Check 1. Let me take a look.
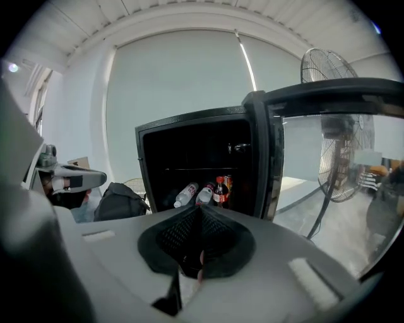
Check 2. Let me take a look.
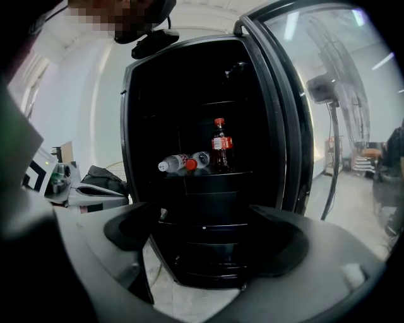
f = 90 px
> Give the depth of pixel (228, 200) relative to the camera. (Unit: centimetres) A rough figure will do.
Its depth is about 45 cm.
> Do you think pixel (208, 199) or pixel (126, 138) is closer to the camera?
Pixel (126, 138) is closest.
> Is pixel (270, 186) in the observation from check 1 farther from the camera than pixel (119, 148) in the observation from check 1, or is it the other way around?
That's pixel (119, 148) in the observation from check 1.
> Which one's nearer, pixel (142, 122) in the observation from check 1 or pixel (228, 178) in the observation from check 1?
Going with pixel (228, 178) in the observation from check 1.
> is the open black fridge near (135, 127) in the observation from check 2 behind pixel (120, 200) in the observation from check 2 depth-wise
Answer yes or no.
Yes
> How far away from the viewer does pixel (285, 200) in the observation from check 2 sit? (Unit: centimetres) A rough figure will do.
It's 17 cm away.
